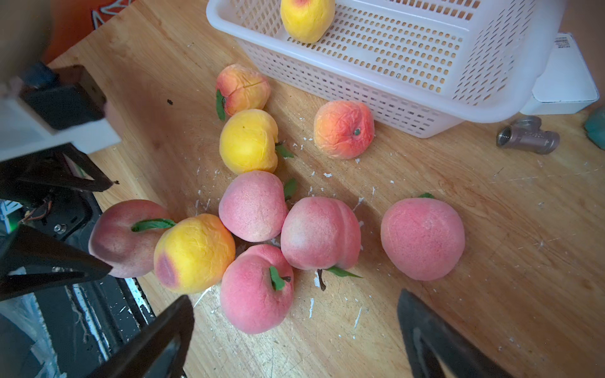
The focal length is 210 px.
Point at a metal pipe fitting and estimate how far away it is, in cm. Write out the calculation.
Position in the image: (527, 135)
Edge pixels: (526, 150), (531, 116)
Span in pixels = sqrt((531 - 526)^2 + (150 - 116)^2) = 34 px
True span ≈ 3.8 cm
Depth = focal length * true span / span in pixels = 210 * 3.8 / 34 = 23.5 cm
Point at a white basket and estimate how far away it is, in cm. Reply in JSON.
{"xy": [360, 94], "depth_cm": 24.9}
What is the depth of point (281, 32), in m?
0.359
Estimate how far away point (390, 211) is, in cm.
21.8
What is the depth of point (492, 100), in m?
0.193
